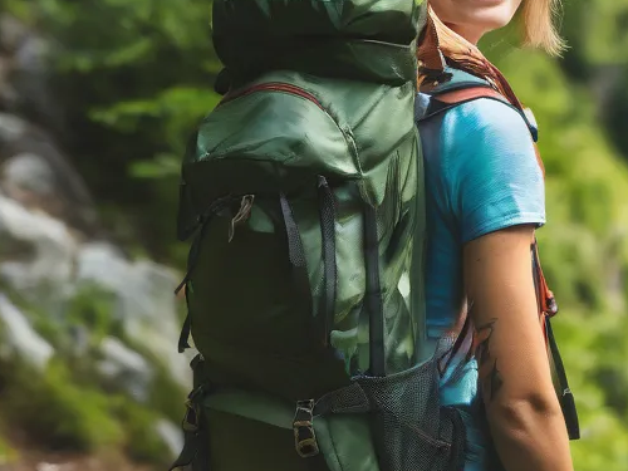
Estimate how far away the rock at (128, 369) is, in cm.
476.6
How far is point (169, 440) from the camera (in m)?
4.75
